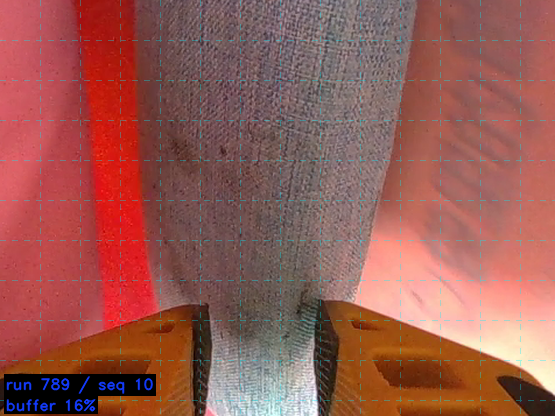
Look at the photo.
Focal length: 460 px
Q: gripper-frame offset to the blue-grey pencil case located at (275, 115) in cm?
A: The blue-grey pencil case located at (275, 115) is 0.1 cm right, 4.6 cm up and 0.3 cm forward.
